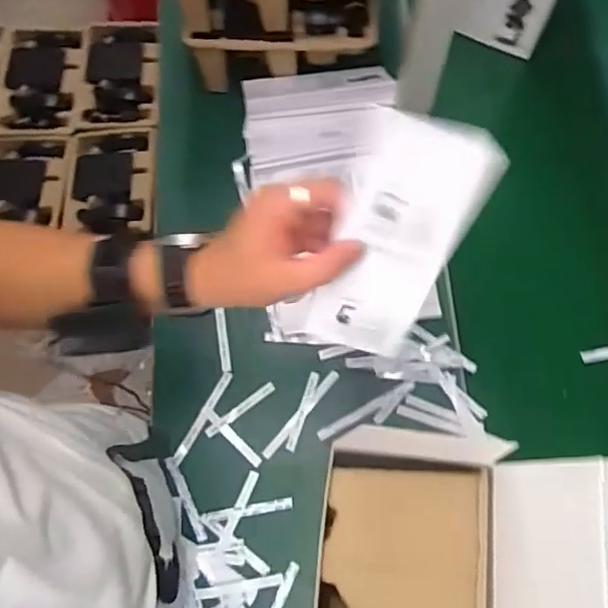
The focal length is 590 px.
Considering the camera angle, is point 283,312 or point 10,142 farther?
point 10,142

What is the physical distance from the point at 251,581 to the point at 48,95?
34.79 inches

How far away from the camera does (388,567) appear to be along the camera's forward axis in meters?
0.415

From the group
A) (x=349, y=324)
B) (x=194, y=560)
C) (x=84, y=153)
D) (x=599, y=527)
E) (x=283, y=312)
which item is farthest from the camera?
(x=84, y=153)

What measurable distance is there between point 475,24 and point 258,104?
32.1 cm

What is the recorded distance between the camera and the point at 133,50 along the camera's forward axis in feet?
3.465

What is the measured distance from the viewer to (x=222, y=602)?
0.603 metres

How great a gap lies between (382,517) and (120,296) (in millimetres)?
243

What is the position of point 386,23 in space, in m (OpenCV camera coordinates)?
(0.092, -0.310, 0.647)

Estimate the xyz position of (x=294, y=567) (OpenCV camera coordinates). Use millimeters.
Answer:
(-9, 266, 607)

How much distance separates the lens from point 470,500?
0.416 meters

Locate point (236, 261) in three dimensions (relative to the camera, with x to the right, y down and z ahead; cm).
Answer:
(-4.5, -2.9, 39.8)

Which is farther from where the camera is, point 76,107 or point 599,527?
point 76,107

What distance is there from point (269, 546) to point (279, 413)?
13.4 cm

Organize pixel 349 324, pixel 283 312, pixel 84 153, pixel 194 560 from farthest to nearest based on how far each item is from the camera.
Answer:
pixel 84 153 > pixel 283 312 > pixel 194 560 > pixel 349 324

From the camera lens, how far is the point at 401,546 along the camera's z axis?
417 mm

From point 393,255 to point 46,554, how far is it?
0.912 feet

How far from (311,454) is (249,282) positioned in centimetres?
30.3

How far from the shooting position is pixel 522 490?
1.195 feet

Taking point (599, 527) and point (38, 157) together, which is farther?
point (38, 157)

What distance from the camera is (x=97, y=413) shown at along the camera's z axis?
594 mm

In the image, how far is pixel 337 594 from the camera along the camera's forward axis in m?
0.416

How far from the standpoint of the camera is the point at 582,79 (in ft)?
2.640
